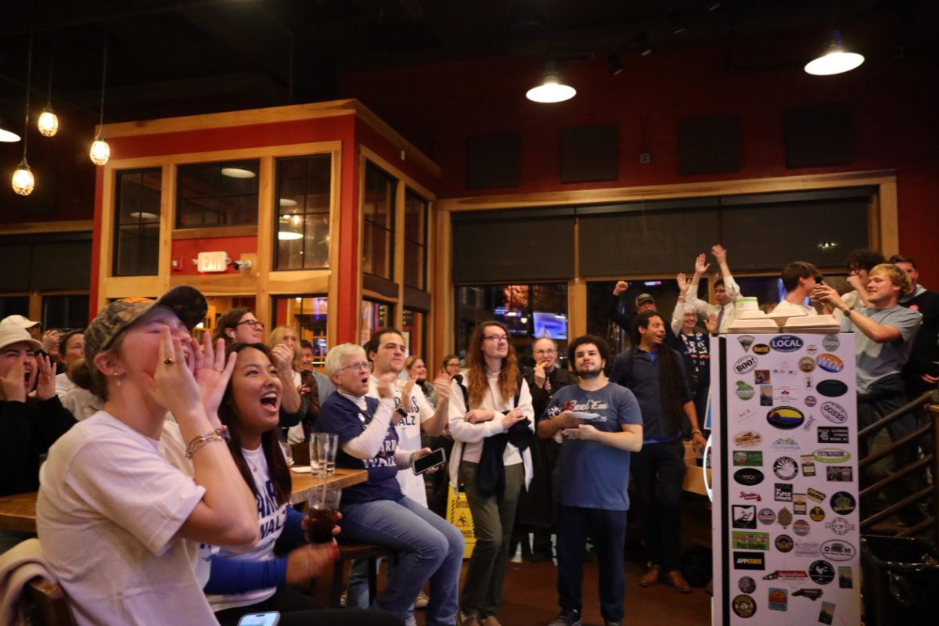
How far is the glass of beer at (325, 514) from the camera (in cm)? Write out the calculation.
Edges: (324, 485), (321, 543)
Real span ~ 17.9 cm
Span in the image = sqrt((324 - 321)**2 + (543 - 485)**2) = 58 px
Focal length ~ 660 px
Distance = focal length * real span / span in the image = 660 * 17.9 / 58 = 203.7 cm
